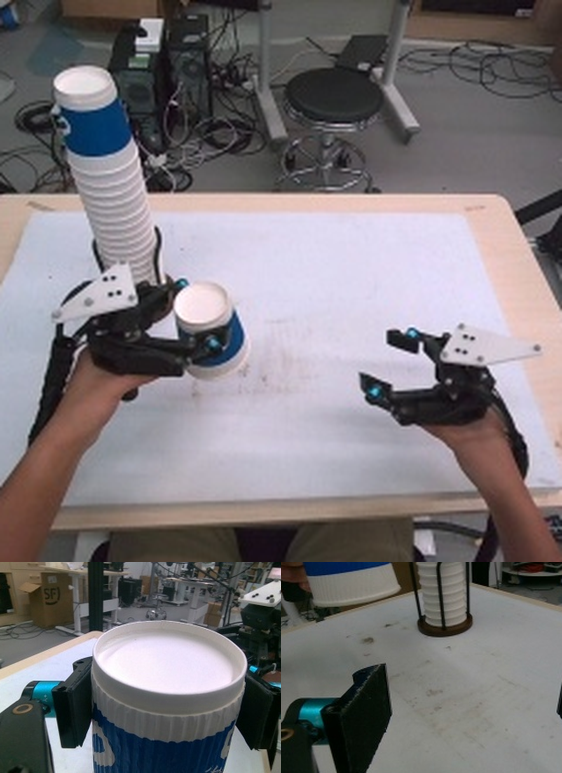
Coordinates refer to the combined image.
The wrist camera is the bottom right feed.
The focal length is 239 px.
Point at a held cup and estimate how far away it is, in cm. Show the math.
Pixel: (353, 581)
Edge pixels: (310, 583), (398, 583)
Size in pixels = 398 - 310 = 88 px
Real size ≈ 7.0 cm
Depth = focal length × real size / size in pixels = 239 × 7.0 / 88 = 19.0 cm
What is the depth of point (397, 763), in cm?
22.6
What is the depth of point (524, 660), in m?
0.345
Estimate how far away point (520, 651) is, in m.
0.367
